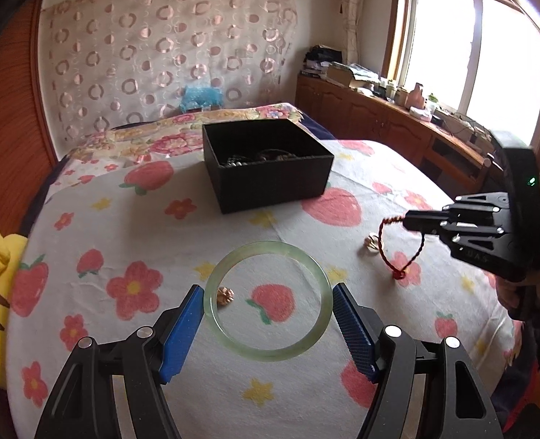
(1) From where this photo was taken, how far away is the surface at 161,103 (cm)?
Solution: I'd estimate 162.7 cm.
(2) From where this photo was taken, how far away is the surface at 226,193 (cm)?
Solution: I'd estimate 21.3 cm.
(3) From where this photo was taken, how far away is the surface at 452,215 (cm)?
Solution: I'd estimate 17.7 cm.
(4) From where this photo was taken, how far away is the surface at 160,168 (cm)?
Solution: I'd estimate 29.1 cm.
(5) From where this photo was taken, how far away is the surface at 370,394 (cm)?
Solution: I'd estimate 11.1 cm.
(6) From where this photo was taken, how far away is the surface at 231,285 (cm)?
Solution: I'd estimate 17.2 cm.
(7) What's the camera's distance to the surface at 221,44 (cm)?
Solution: Somewhere near 148.6 cm.
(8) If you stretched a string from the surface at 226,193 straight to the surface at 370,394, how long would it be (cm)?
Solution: Close to 21.4 cm.
